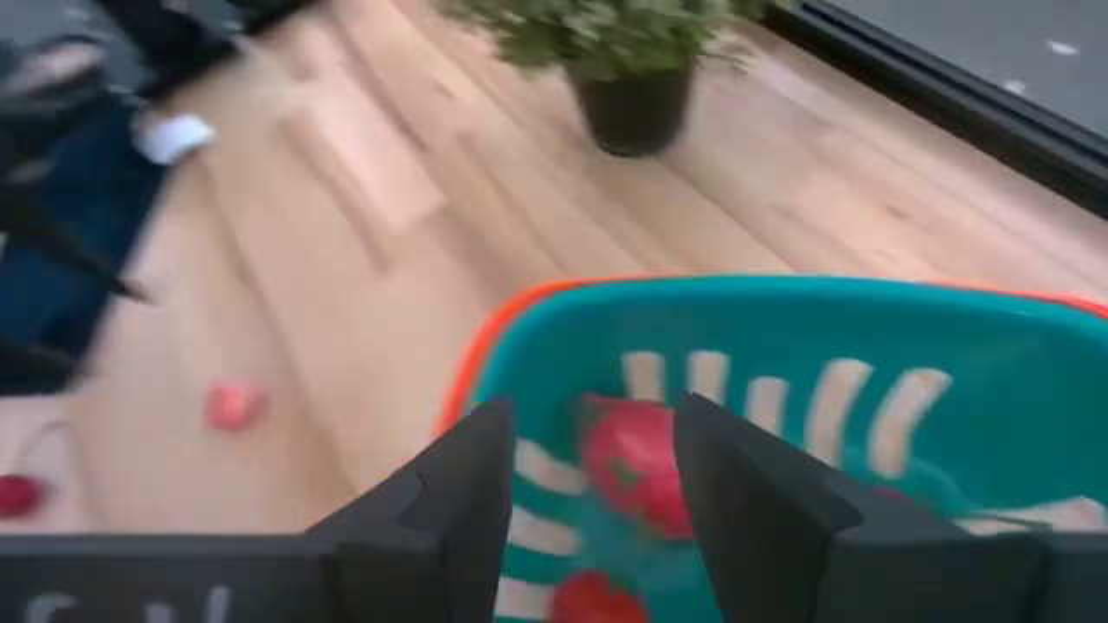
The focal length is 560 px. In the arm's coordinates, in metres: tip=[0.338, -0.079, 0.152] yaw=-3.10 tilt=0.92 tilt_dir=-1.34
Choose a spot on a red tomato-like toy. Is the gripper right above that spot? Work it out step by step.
Red tomato-like toy: pixel (629, 456)
Spot straight below the gripper: (656, 525)
Offset right in the picture: about -0.007 m
Offset up in the picture: about 0.025 m
Picture right, in the arm's axes = (cos(yaw), sin(yaw)) = (cos(-3.10), sin(-3.10)) = (-0.999, -0.042)
Picture up, in the arm's axes = (-sin(yaw), cos(yaw)) = (0.042, -0.999)
Move = offset right * picture right + offset up * picture up = -0.007 * (-0.999, -0.042) + 0.025 * (0.042, -0.999) = (0.008, -0.025) m
New position = tip + move = (0.338, -0.079) + (0.008, -0.025) = (0.346, -0.104) m
Distance to move = sqrt(0.008^2 + (-0.025)^2) = 0.026 m
Lined up (within 0.02 m)? 0.026 >= 0.02, so no
